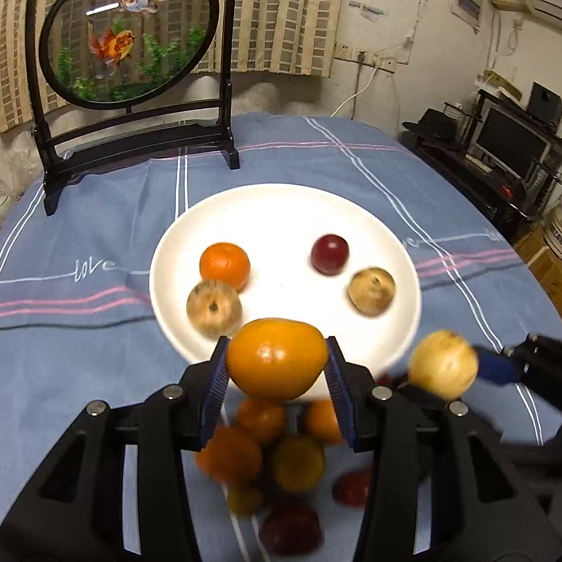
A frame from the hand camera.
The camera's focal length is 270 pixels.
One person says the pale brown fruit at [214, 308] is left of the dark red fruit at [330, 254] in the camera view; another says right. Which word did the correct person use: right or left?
Left.
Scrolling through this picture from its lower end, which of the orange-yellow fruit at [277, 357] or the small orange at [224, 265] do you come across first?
The orange-yellow fruit.
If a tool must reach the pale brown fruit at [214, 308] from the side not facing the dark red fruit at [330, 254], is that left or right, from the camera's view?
Left.
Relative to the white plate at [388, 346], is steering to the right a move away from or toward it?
Toward.
